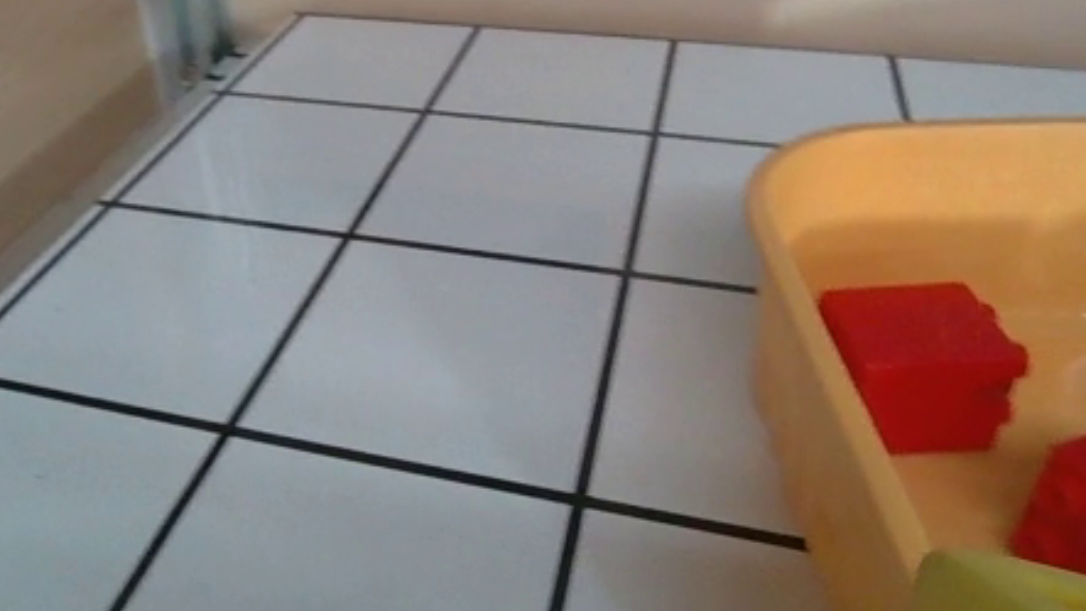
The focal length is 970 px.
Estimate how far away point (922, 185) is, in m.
0.270
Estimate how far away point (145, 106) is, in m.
0.539
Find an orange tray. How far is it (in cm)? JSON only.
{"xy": [1062, 217], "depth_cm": 27.2}
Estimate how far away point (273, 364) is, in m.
0.297
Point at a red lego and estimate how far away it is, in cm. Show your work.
Position in the image: (932, 361)
Opposite edges: (920, 286), (930, 450)
Apparent span = √((930 − 920)² + (450 − 286)²) = 164 px
Physical span ≈ 4.2 cm
Depth = focal length × physical span / apparent span = 970 × 4.2 / 164 = 24.8 cm
